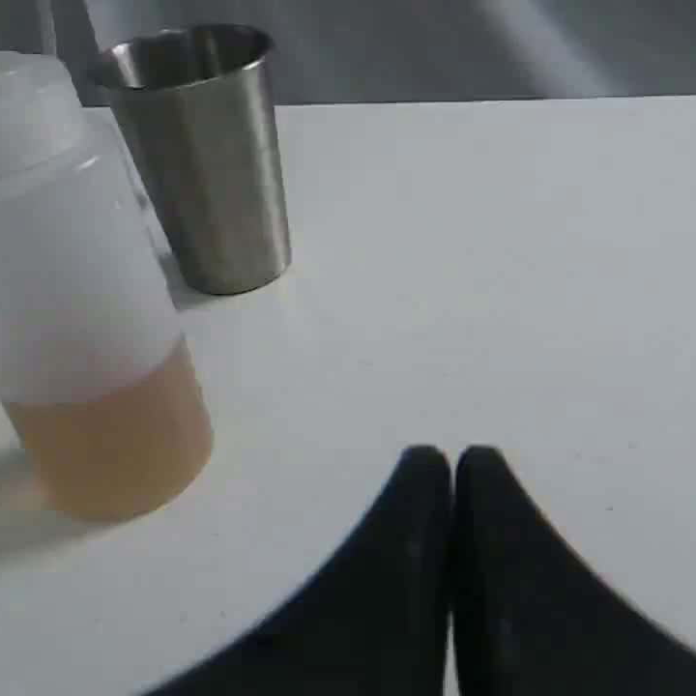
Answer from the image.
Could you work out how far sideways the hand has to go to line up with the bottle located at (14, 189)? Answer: left: 13.8 centimeters
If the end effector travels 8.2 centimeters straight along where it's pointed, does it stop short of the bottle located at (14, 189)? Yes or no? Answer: yes
